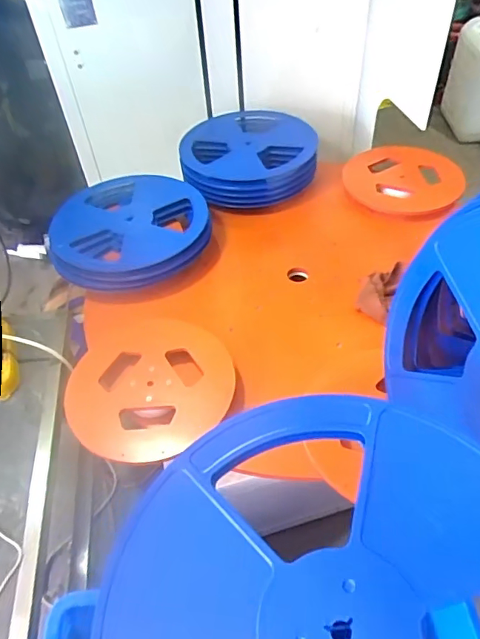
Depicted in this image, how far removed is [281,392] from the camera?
830mm

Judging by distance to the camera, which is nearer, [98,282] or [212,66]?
[98,282]

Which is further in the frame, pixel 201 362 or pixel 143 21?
pixel 143 21

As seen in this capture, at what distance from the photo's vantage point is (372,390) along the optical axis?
0.792 meters

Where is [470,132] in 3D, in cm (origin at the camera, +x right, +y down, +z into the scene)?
(102.9, -83.7, 221.5)

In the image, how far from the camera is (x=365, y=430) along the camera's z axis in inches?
14.92

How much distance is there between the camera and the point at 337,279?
103.5cm

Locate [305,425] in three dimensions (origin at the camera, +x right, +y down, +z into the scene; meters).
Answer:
(0.052, 0.084, 0.388)

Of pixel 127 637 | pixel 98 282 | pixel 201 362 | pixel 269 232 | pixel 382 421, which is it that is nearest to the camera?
pixel 127 637

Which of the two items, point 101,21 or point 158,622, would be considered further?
point 101,21

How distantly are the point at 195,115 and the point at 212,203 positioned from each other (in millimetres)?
376

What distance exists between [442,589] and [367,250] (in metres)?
0.856

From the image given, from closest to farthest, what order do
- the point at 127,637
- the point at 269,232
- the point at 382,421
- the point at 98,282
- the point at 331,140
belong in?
the point at 127,637 < the point at 382,421 < the point at 98,282 < the point at 269,232 < the point at 331,140

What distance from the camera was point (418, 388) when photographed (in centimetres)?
53.4

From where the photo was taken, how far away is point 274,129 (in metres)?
1.217

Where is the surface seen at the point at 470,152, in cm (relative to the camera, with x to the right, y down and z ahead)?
(103.9, -75.4, 224.2)

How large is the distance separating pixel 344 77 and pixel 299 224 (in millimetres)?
506

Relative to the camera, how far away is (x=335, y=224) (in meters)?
1.119

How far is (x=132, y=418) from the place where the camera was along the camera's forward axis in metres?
0.793

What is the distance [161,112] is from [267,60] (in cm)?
33.0

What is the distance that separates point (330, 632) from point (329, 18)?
4.216ft

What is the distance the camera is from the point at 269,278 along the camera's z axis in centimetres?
102.3

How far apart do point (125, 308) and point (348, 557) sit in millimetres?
688
